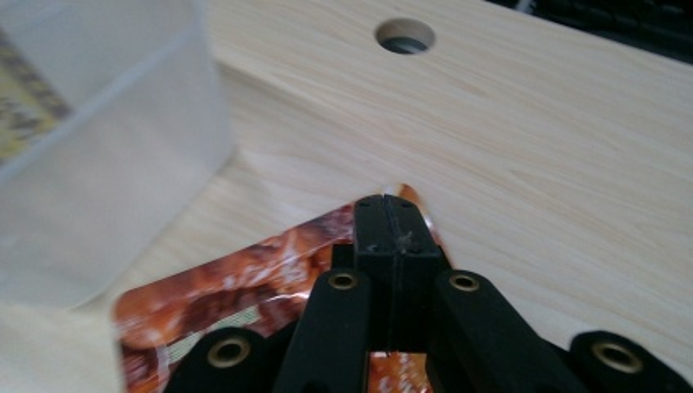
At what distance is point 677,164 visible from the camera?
8.66 inches

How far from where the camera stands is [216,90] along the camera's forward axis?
176 millimetres

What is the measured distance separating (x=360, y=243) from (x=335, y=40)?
250 millimetres

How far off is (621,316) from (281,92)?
0.240 m

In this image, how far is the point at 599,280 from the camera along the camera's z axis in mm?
182

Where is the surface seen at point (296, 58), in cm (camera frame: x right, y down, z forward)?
(-3.9, -10.8, 27.7)

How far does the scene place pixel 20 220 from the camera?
0.117m

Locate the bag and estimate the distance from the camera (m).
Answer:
(237, 287), 0.176 m

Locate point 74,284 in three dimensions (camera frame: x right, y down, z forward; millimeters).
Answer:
(-118, 38, 153)

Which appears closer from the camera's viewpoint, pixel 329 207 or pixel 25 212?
pixel 25 212

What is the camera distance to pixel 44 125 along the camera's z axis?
213 mm

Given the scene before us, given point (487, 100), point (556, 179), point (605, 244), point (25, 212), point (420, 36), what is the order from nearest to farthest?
point (25, 212) → point (605, 244) → point (556, 179) → point (487, 100) → point (420, 36)

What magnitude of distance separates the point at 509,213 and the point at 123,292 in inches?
8.35

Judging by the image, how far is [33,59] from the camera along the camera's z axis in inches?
7.66

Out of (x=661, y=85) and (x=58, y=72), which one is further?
(x=661, y=85)

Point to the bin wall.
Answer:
(98,164)

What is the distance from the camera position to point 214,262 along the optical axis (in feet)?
0.608

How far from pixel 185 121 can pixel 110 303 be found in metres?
0.099

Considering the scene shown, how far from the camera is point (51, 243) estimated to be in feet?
0.433
